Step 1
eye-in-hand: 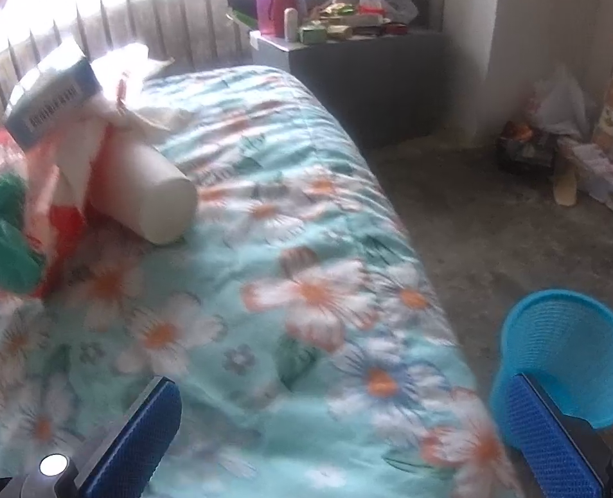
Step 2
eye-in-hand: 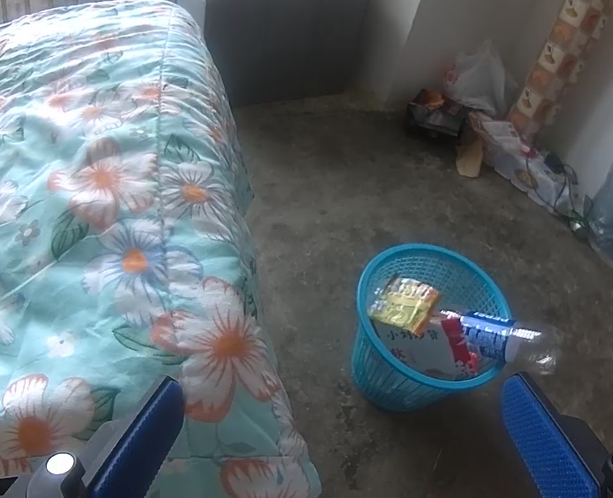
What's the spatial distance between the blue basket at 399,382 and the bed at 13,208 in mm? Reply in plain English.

I'd say 506 millimetres.

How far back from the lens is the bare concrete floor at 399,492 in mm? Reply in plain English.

Looks like 559 millimetres.

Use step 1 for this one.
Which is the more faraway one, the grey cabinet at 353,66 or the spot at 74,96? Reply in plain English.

The grey cabinet at 353,66 is the more distant one.

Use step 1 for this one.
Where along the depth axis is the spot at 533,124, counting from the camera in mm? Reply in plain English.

The depth is 1221 millimetres.

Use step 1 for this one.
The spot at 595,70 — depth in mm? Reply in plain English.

That's 1188 millimetres.

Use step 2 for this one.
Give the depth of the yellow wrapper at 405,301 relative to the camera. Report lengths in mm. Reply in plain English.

It's 555 millimetres away.

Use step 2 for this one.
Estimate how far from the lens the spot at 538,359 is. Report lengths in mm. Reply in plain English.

Roughly 444 millimetres.

